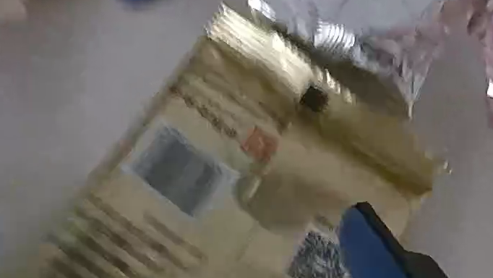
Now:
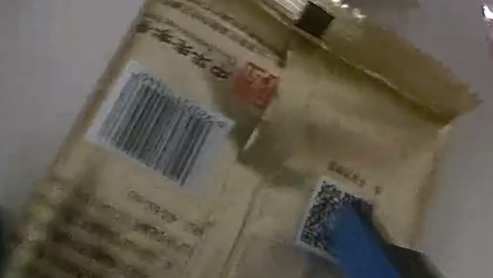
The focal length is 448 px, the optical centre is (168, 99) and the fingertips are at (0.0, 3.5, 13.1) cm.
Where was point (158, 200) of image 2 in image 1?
[170, 226]
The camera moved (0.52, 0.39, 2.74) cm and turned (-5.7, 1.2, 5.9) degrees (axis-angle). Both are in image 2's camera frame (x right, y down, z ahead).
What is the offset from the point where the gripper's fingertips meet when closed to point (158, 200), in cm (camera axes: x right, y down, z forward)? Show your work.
Same point in image 1: (170, 226)
Lens distortion: too large to triangulate
Depth by eye ≈ 11.2 cm
Right of the camera = (x - centre x) * depth / focal length = (158 - 168) * 11.2 / 448 = -0.2 cm
Down from the camera = (y - centre y) * depth / focal length = (200 - 99) * 11.2 / 448 = 2.5 cm
Offset = (right, down, depth) - fingertips = (-0.2, 2.5, 11.2) - (0.0, 3.5, 13.1) = (-0.2, -1.0, -1.9) cm
Would closing now pinch that exact spot? maybe
